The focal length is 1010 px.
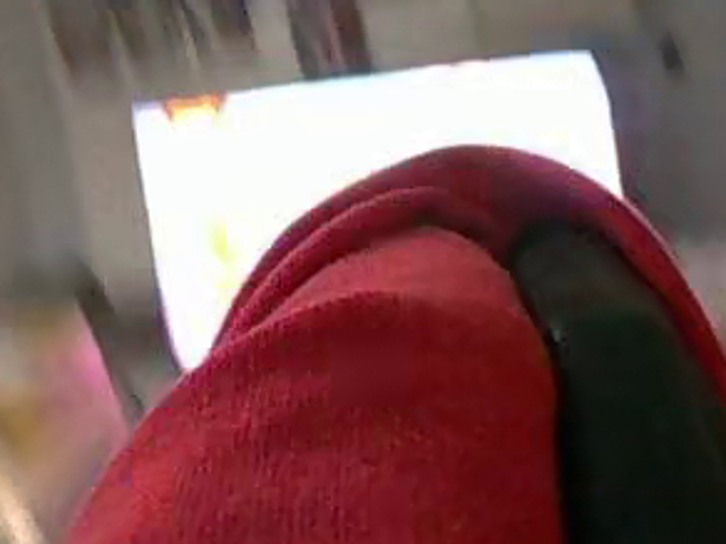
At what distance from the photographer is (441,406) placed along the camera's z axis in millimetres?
67

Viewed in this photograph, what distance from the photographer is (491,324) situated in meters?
0.07

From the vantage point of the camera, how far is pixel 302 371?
0.07 m

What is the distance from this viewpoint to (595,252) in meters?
0.09

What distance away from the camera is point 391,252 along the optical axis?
0.282 feet

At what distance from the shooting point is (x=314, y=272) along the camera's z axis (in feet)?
0.29

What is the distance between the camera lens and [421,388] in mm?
66

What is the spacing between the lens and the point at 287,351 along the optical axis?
0.07 metres
